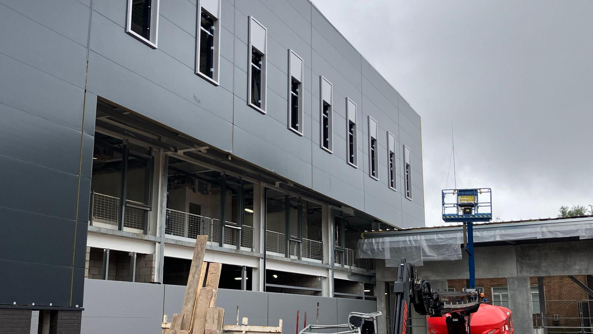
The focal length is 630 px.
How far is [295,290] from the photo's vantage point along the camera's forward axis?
107 feet

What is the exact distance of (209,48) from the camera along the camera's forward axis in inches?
786

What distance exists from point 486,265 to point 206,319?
19841 millimetres

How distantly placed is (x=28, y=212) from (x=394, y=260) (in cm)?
2146

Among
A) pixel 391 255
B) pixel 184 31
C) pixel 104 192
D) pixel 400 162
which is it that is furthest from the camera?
pixel 400 162

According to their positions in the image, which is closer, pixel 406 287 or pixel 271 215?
pixel 406 287

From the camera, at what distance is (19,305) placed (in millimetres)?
12400

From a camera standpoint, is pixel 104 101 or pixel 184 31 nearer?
pixel 104 101

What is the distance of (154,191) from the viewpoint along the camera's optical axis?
65.3 feet

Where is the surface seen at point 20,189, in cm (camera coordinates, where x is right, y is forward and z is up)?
(-563, 1268, -46)

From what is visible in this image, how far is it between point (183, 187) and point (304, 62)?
7.38m

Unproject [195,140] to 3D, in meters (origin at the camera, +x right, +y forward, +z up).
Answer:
(-3.02, 18.71, 0.79)

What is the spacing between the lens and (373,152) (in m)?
33.0

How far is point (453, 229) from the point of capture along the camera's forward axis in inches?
1148

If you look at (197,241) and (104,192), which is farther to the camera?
(104,192)

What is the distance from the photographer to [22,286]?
41.0 ft

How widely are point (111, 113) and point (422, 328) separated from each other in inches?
1042

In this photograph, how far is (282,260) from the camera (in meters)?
26.3

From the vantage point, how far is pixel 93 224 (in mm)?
18929

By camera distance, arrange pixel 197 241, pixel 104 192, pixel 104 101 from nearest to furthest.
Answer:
1. pixel 197 241
2. pixel 104 101
3. pixel 104 192

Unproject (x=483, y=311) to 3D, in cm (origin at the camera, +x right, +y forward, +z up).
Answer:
(506, 1696, -392)

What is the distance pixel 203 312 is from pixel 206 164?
11.1 metres

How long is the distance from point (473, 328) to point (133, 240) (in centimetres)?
1006
